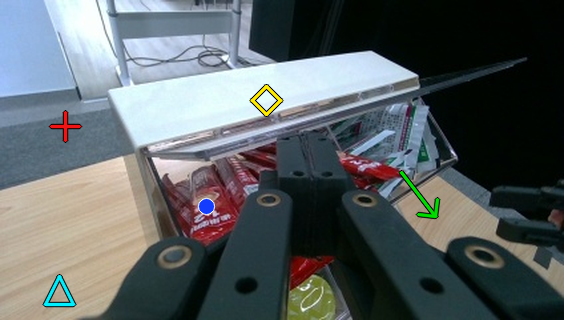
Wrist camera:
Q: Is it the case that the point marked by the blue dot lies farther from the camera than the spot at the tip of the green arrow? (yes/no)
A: No.
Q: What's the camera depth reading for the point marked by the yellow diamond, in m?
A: 0.205m from the camera.
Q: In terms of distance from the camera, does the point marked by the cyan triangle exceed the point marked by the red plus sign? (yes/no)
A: No.
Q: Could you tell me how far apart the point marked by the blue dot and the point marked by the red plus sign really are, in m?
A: 1.593m
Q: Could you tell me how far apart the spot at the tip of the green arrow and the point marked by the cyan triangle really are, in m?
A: Looks like 0.553m.
